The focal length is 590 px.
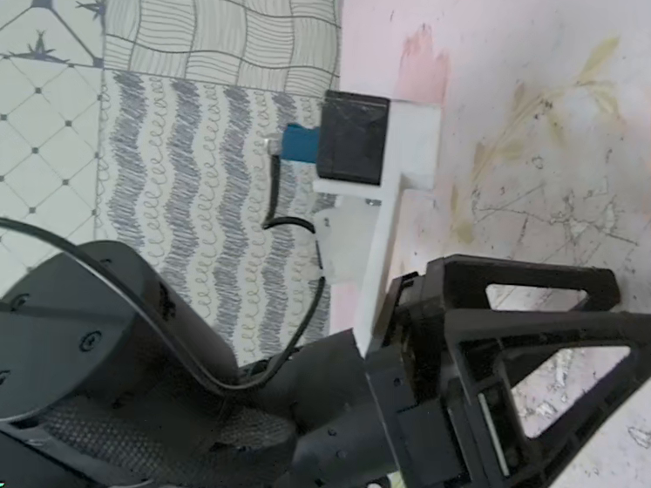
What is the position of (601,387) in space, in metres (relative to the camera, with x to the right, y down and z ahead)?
(0.098, 0.048, 0.194)

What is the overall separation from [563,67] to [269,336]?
1.845 feet

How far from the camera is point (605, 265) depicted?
0.864 feet

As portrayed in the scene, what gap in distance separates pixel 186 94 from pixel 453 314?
0.59m

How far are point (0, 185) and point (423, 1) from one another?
0.48 metres

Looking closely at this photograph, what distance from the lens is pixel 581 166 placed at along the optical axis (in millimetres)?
279

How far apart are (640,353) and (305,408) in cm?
12.3

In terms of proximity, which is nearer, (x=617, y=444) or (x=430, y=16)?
(x=617, y=444)

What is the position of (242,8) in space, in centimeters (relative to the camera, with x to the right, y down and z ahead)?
(-9.1, -26.5, 72.9)

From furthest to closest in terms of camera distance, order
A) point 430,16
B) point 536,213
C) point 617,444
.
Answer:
point 430,16 → point 536,213 → point 617,444

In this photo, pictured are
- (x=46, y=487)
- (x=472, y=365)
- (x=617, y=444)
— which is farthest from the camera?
(x=617, y=444)

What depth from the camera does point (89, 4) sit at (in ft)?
2.27

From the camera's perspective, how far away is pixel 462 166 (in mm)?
410

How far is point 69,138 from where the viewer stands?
27.63 inches

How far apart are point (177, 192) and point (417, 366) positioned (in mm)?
569

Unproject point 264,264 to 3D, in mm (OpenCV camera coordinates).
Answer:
(-66, 21, 771)

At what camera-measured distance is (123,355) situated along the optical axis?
0.19m

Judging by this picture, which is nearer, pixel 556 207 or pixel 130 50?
pixel 556 207

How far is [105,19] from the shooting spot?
27.47 inches

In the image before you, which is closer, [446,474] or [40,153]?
[446,474]

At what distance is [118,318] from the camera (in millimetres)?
194

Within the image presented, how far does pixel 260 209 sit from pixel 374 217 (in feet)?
1.79

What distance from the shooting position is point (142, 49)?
0.71 m
